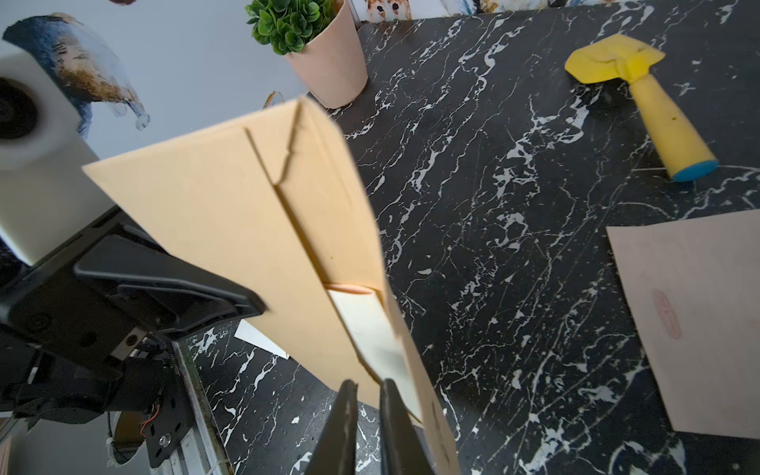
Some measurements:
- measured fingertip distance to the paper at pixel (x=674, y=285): 255 millimeters
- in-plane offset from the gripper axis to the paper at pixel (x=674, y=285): right by 230 millimeters and down by 31 millimeters
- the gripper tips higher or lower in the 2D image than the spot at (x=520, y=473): higher
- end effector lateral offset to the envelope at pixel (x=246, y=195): left by 34 millimeters
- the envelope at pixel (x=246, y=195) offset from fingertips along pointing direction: 7 millimeters
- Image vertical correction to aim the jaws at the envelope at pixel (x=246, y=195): up
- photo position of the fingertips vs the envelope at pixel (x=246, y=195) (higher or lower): lower
